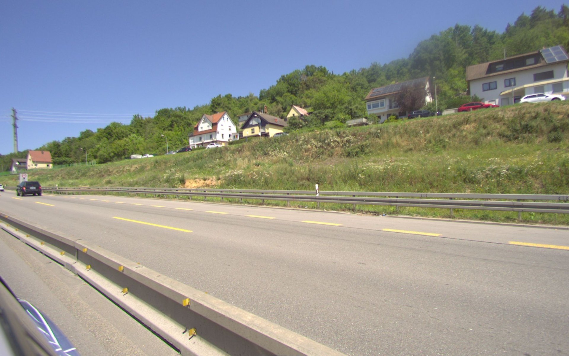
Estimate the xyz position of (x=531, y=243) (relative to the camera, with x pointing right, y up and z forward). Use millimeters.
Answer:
(5529, -1422, 6505)

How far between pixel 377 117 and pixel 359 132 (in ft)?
81.9

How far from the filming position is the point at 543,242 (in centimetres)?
660

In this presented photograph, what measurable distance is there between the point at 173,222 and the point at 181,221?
0.88 feet

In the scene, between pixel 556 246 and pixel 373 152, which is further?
pixel 373 152

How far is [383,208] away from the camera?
14.6m

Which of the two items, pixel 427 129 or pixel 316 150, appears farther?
pixel 316 150

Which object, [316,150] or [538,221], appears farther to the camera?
[316,150]

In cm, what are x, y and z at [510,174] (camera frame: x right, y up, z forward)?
(1065, 10, 1369)

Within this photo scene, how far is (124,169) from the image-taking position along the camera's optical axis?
69869 mm

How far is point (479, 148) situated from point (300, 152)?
2045 centimetres

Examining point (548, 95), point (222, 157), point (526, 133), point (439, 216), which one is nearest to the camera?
point (439, 216)

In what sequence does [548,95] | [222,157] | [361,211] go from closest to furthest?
[361,211] → [548,95] → [222,157]

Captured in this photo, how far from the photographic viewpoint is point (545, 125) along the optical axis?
2698cm

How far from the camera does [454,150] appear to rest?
2980 centimetres

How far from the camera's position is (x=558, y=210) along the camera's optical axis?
348 inches

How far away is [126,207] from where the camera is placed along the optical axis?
1820 centimetres

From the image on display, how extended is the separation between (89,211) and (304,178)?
13547mm

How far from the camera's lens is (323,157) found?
3741 centimetres

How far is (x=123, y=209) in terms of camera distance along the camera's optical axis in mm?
17153

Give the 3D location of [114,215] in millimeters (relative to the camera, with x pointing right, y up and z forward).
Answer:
(-7839, -1759, 13989)

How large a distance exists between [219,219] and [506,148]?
89.6 ft

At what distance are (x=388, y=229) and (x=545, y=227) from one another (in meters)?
4.43
